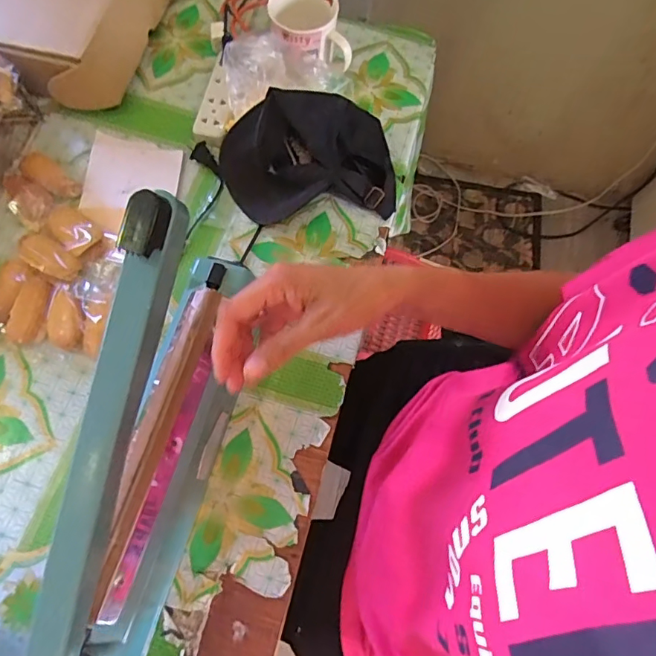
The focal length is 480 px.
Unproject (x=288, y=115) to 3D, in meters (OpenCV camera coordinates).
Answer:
(-0.047, -0.257, 0.586)

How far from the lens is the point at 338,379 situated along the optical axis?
54.1cm

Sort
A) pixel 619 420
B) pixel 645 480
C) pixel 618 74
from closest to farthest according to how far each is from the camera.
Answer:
1. pixel 645 480
2. pixel 619 420
3. pixel 618 74

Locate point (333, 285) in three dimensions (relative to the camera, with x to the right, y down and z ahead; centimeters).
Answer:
(0.4, -2.7, 31.5)

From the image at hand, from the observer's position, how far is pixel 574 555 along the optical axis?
0.22 m

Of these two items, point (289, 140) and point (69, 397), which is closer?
point (69, 397)

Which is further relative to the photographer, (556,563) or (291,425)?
(291,425)

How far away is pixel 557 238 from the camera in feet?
4.32

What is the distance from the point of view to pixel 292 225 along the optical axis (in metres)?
0.61

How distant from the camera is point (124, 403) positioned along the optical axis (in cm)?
36.5

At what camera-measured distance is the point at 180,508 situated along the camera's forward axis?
467 mm

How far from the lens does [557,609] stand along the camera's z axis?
0.714 feet

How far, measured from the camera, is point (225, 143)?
630 millimetres

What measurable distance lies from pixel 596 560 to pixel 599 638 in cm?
3.0

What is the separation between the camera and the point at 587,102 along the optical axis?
3.791 ft

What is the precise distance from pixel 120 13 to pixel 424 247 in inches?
33.20

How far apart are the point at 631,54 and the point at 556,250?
48.1cm

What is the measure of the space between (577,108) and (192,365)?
1.17m

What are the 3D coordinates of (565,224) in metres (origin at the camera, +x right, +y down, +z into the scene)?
(0.639, -0.277, 1.301)

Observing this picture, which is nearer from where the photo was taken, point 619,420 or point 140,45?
point 619,420

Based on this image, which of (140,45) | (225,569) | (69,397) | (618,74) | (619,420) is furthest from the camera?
(618,74)

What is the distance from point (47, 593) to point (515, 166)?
4.604 feet

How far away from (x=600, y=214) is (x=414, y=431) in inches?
42.81
